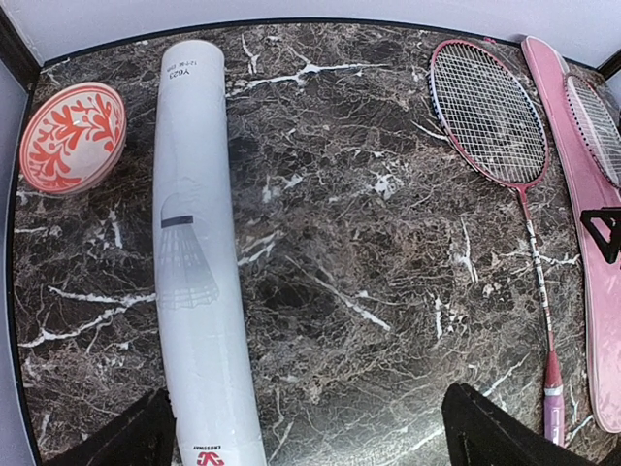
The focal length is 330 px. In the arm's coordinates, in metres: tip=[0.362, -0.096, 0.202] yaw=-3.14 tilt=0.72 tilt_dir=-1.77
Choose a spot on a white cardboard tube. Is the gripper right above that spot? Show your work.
White cardboard tube: at (197, 281)
Where the gripper would land: (270, 359)
Offset right in the image ≈ -0.055 m
Offset up in the image ≈ 0.058 m
Image right, in the arm's axes = (cos(yaw), sin(yaw)) = (cos(-3.14), sin(-3.14)) = (-1.000, -0.002)
Image up, in the arm's axes = (-sin(yaw), cos(yaw)) = (0.002, -1.000)
Move = offset right × image right + offset up × image up = -0.055 × (-1.000, -0.002) + 0.058 × (0.002, -1.000) = (0.055, -0.058) m
Goal = tip + move = (0.362, -0.096) + (0.055, -0.058) = (0.417, -0.154) m
Length of the move = √(0.055² + (-0.058)²) = 0.080 m
Lined up (within 0.02 m)? 0.080 ≥ 0.02, so no
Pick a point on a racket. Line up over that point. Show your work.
Racket: at (488, 116)
Where the gripper would land: (270, 359)
Offset right in the image ≈ 0.279 m
Offset up in the image ≈ 0.279 m
Image right, in the arm's axes = (cos(yaw), sin(yaw)) = (cos(-3.14), sin(-3.14)) = (-1.000, -0.002)
Image up, in the arm's axes = (-sin(yaw), cos(yaw)) = (0.002, -1.000)
Move = offset right × image right + offset up × image up = 0.279 × (-1.000, -0.002) + 0.279 × (0.002, -1.000) = (-0.278, -0.280) m
Goal = tip + move = (0.362, -0.096) + (-0.278, -0.280) = (0.084, -0.376) m
Length of the move = √((-0.278)² + (-0.280)²) = 0.395 m
Lined up before the move (within 0.02 m)? 0.395 ≥ 0.02, so no
